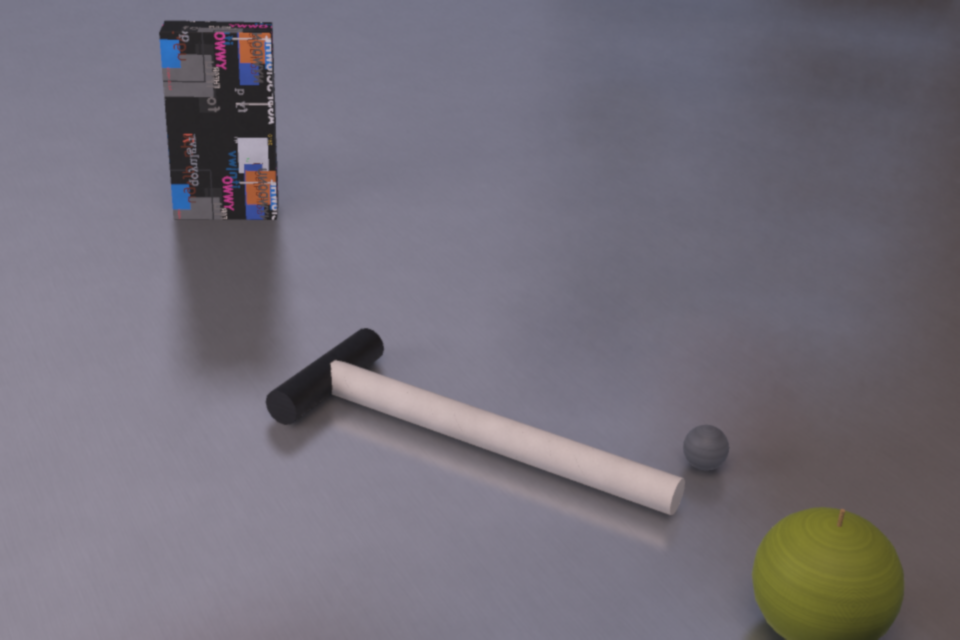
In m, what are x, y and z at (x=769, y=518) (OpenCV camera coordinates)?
(0.187, 0.128, 0.800)

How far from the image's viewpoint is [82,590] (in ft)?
2.331

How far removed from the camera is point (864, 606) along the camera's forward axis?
651 millimetres

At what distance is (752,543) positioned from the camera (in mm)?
776

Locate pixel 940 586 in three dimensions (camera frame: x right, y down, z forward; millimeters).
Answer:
(277, 161, 748)

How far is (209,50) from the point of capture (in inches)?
43.21

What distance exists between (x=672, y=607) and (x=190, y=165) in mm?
648

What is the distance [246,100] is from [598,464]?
20.40 inches

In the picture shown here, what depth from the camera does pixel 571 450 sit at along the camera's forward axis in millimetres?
816

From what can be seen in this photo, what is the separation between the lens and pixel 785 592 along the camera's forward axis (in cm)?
66.3

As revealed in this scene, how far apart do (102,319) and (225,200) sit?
215mm

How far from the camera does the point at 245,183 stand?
116.0cm

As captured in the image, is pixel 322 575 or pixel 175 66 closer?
pixel 322 575

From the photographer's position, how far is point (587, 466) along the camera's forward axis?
2.650ft

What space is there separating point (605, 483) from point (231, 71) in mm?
541

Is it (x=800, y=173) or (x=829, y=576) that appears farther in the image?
(x=800, y=173)

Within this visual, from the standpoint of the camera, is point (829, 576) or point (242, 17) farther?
point (242, 17)

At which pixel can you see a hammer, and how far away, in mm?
(466, 423), 846 mm
